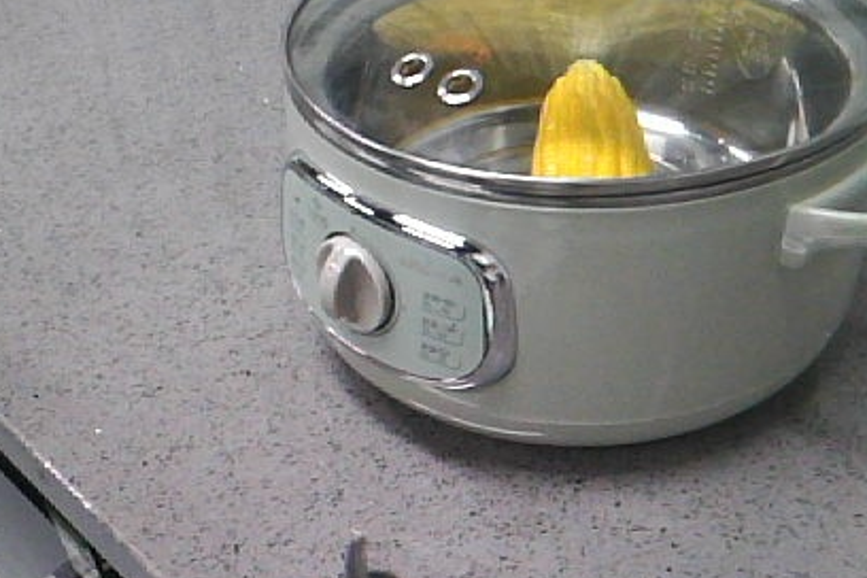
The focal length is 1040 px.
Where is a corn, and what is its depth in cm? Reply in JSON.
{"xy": [589, 137], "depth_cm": 44.0}
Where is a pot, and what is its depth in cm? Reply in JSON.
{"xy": [547, 307], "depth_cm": 36.3}
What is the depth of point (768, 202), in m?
0.341
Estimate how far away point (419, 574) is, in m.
0.400
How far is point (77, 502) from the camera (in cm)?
44.8
